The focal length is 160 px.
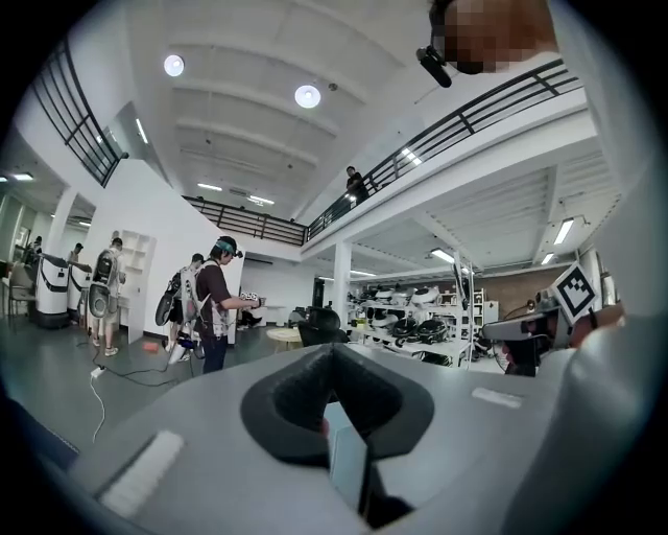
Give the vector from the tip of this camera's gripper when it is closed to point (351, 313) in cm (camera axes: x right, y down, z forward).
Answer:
(33.3, 88.1, 287.6)

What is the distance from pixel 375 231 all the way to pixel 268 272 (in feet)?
13.868

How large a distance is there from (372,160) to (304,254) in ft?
12.897

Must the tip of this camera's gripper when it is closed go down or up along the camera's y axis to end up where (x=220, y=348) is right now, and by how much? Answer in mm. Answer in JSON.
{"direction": "down", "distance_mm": 663}

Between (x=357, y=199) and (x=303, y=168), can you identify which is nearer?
(x=357, y=199)

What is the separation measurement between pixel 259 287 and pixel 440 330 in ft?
17.262

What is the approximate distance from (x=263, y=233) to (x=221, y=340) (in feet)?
13.969

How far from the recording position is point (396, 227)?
3.012m

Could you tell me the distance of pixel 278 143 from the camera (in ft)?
15.048

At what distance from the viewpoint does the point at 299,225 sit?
5.530m

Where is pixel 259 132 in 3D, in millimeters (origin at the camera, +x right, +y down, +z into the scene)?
(-2509, -4531, 4051)

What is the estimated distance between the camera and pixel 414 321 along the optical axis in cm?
197.1

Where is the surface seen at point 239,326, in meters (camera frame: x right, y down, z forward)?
(-2.943, 1.885, 4.311)

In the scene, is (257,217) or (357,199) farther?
(257,217)

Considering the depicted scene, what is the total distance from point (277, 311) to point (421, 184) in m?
5.514

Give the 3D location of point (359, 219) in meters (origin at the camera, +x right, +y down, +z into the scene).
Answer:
(0.456, -0.822, 2.699)

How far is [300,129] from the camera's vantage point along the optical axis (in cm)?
409.8

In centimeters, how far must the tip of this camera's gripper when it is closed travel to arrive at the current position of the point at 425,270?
185.4

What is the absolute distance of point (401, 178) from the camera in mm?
1850

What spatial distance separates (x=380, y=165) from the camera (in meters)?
2.659

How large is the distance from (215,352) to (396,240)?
3.870 meters

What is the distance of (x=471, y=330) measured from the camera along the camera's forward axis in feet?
4.748

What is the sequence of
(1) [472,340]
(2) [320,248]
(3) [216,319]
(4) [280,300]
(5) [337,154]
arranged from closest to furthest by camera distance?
(3) [216,319] < (1) [472,340] < (2) [320,248] < (5) [337,154] < (4) [280,300]

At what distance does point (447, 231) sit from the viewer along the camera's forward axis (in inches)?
105.51

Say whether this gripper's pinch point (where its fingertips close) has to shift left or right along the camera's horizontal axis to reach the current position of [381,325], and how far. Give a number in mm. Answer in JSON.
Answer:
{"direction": "right", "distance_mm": 711}

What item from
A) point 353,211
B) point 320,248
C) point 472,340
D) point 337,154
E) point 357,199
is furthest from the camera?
point 337,154

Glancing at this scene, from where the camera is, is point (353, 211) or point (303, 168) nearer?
point (353, 211)
